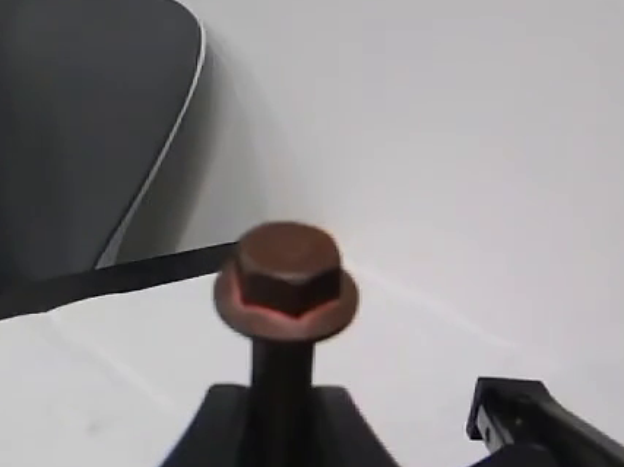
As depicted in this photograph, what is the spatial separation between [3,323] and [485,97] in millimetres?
520

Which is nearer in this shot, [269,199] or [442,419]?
[442,419]

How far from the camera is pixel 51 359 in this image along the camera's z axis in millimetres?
558

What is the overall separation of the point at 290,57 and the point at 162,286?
1.171 ft

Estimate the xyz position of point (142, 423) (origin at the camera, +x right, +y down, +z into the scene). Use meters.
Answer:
(-0.121, 0.137, 0.509)

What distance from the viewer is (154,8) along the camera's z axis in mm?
997

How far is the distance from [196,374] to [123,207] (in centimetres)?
40.8

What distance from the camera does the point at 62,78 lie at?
103.5 centimetres

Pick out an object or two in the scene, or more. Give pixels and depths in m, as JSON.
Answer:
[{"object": "copper-brown bolt", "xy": [285, 291], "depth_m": 0.091}]

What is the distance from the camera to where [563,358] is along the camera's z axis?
2.479ft

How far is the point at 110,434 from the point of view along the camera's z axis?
49.1cm

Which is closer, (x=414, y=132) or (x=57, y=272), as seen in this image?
(x=414, y=132)

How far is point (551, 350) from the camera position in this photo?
2.497 ft

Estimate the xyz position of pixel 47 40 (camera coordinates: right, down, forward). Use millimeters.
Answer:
(-395, -289, 1067)

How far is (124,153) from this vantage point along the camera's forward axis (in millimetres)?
941

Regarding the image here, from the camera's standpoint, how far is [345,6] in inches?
33.50

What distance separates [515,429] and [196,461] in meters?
0.109

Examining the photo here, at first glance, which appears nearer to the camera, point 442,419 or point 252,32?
point 442,419
